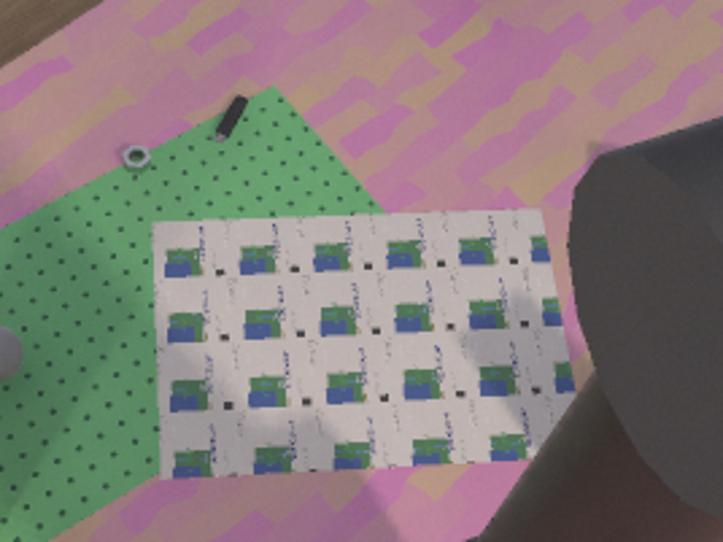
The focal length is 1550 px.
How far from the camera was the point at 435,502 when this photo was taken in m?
1.06

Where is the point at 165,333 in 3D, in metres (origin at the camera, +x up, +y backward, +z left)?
(-0.045, -1.107, 0.140)

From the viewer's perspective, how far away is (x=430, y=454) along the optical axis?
1.07 metres

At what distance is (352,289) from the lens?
1.14 m

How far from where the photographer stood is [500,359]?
1.12 meters

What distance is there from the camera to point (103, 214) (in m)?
1.16

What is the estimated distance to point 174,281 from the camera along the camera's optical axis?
1130mm

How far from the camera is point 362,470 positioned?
1064 mm

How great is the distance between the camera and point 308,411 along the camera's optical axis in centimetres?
108.4

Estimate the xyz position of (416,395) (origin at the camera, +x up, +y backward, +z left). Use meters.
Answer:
(-0.088, -1.098, -0.039)

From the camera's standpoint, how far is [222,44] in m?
1.25

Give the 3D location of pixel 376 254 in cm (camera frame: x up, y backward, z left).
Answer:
(1.2, -115.8, -1.1)
